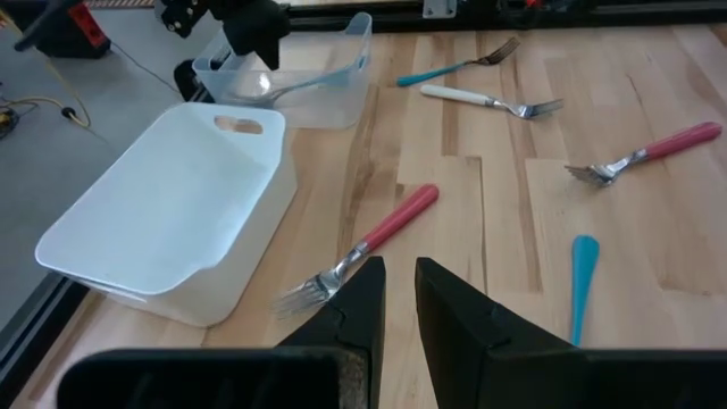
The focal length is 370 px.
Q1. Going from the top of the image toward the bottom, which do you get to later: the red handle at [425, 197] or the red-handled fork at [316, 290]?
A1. the red-handled fork

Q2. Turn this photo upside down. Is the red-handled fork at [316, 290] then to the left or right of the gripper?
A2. right

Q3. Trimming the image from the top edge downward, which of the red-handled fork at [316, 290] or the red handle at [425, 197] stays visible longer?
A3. the red-handled fork

